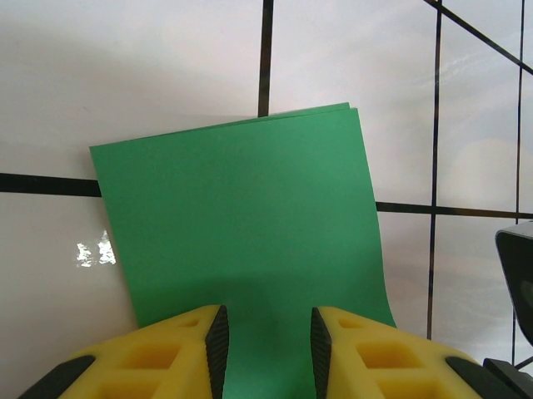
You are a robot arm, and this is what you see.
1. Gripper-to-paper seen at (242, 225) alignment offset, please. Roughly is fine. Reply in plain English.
The move is 1 cm to the left and 2 cm up.
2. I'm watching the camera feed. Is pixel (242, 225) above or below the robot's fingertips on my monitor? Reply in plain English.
Pixel (242, 225) appears above the robot's fingertips in the picture.
